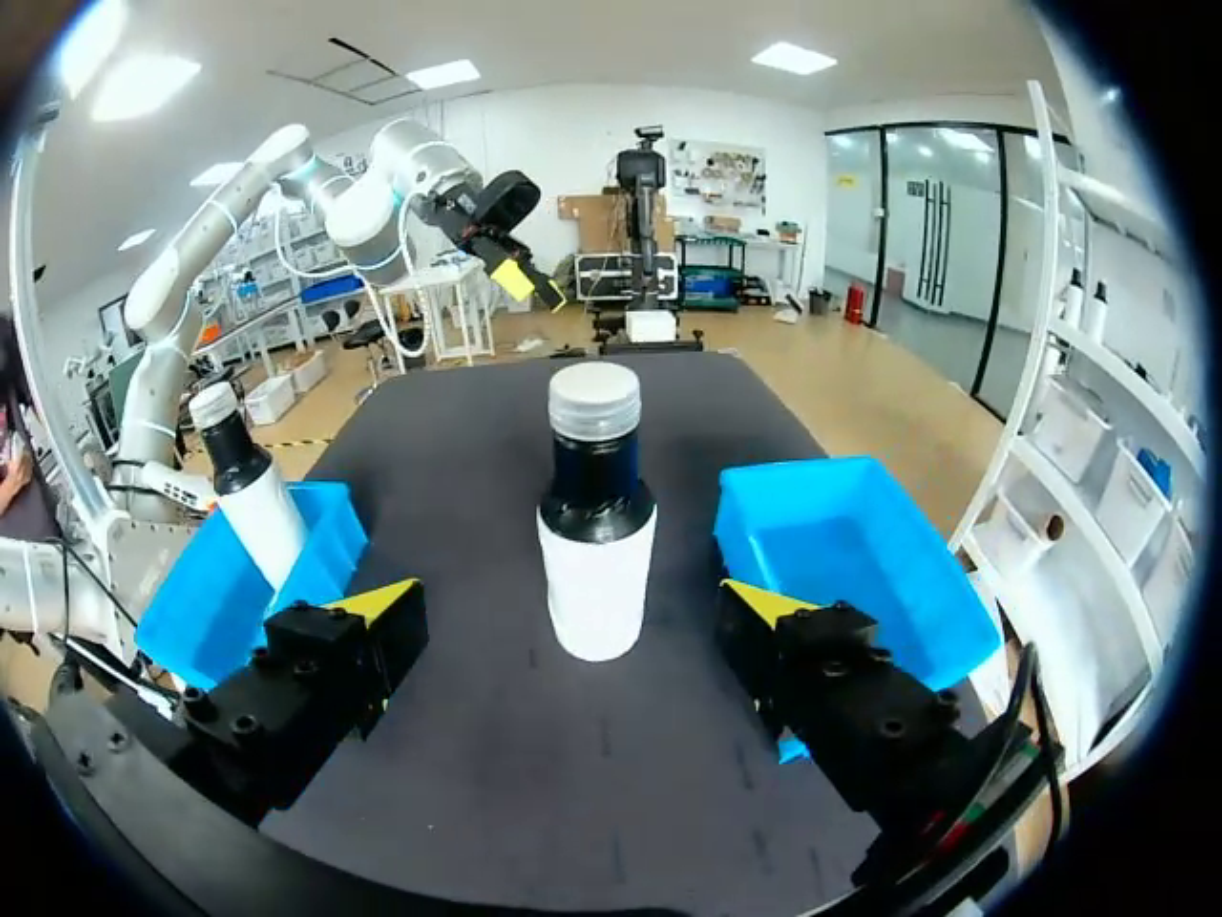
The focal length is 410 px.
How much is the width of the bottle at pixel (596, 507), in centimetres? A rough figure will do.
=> 6 cm
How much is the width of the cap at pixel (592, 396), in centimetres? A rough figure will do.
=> 4 cm
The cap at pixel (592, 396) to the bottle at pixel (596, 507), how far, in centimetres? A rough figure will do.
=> 5 cm
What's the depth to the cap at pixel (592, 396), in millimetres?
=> 163 mm
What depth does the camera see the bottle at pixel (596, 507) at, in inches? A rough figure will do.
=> 7 in
